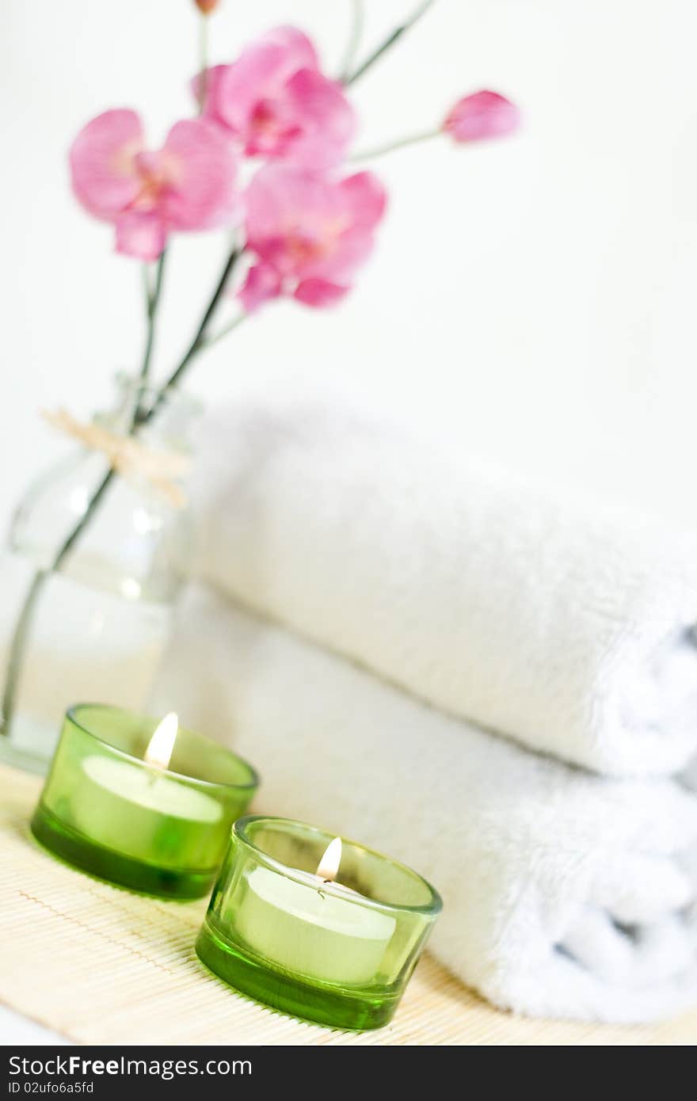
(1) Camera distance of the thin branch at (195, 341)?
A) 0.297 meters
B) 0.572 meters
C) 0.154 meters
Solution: B
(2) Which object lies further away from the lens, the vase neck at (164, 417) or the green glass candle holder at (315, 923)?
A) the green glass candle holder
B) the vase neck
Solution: B
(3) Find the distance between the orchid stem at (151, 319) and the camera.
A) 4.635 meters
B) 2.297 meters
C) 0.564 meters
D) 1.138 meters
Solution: C
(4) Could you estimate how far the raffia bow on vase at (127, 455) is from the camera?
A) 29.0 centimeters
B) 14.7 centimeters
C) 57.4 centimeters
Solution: C
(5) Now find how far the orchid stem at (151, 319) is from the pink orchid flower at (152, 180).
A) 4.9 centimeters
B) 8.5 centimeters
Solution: A
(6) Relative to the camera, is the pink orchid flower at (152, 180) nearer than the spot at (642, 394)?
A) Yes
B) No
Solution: A
